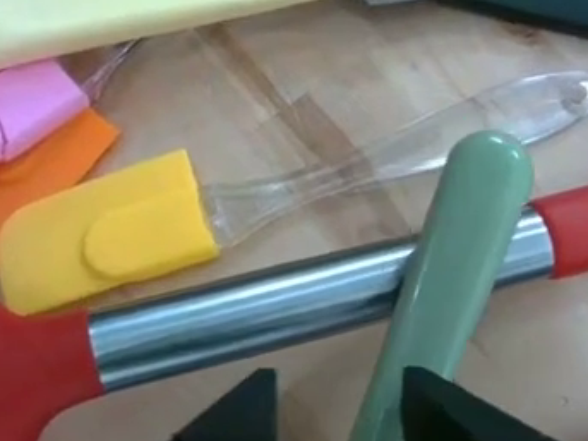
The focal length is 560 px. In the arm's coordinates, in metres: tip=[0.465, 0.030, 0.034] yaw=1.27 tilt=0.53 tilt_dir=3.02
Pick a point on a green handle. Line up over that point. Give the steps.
Green handle: pixel (482, 194)
Where the gripper would land: (356, 400)
Error right in the picture ≈ 0.027 m
Error up in the picture ≈ 0.042 m
Picture right, in the arm's axes = (cos(yaw), sin(yaw)) = (cos(1.27), sin(1.27)) = (0.296, 0.955)
Picture up, in the arm's axes = (-sin(yaw), cos(yaw)) = (-0.955, 0.296)
Move = error right × picture right + error up × picture up = 0.027 × (0.296, 0.955) + 0.042 × (-0.955, 0.296) = (-0.032, 0.038) m
New position = tip + move = (0.465, 0.030) + (-0.032, 0.038) = (0.433, 0.068) m
Length of the move = √((-0.032)² + 0.038²) = 0.050 m
Already lined up (within 0.02 m)? 0.050 ≥ 0.02, so no
